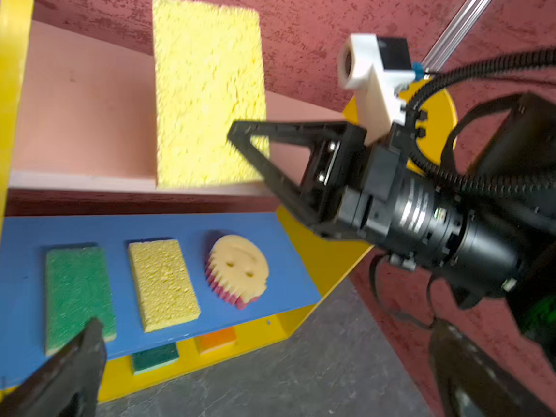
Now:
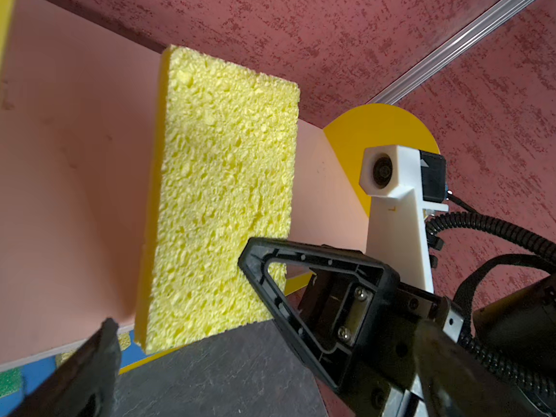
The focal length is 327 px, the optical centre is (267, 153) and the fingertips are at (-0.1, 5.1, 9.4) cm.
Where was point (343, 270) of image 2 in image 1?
[312, 130]
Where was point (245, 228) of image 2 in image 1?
[227, 111]
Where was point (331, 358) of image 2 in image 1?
[311, 197]
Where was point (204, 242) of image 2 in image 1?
[194, 117]
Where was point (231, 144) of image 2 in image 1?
[206, 52]
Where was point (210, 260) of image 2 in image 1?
[201, 129]
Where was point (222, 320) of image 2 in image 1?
[217, 171]
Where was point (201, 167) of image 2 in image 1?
[185, 68]
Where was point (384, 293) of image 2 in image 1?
[352, 143]
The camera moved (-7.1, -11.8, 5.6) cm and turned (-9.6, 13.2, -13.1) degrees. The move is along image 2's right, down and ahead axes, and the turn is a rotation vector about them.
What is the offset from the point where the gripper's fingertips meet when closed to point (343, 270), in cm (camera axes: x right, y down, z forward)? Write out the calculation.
In image 1: (312, 130)
Lens distortion: small
With the camera's turn undone = (312, 130) rotated by (9.6, -13.2, 13.1) degrees = (247, 77)
Shift in y = 77 - 270 = -193 px
Pixels from centre = 77 - 153 = -76 px
Depth = (focal length * move down - pixels from centre * move ahead) / shift = (327 * (-11.8) - (-76) * 5.6) / (-193) = (-3858.6 - (-425.6)) / (-193) = -3433 / (-193) = 17.8 cm
Right of the camera ~ 4.1 cm
Down from the camera ~ 5.9 cm
Offset = (right, down, depth) - fingertips = (4.1, 5.9, 17.8) - (-0.1, 5.1, 9.4) = (4.2, 0.8, 8.4) cm
Between the fingers? no
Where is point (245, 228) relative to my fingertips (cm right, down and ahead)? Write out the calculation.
In image 1: (227, 111)
Lens distortion: small
With the camera's turn undone = (227, 111) rotated by (9.6, -13.2, 13.1) degrees = (163, 32)
Shift in y = 32 - 228 = -196 px
Pixels from centre = 32 - 153 = -121 px
Depth = (focal length * move down - pixels from centre * move ahead) / shift = (327 * (-11.8) - (-121) * 5.6) / (-196) = (-3858.6 - (-677.6)) / (-196) = -3181 / (-196) = 16.2 cm
Right of the camera ~ -1.1 cm
Down from the camera ~ 3.5 cm
Offset = (right, down, depth) - fingertips = (-1.1, 3.5, 16.2) - (-0.1, 5.1, 9.4) = (-1.0, -1.6, 6.8) cm
Between the fingers? no
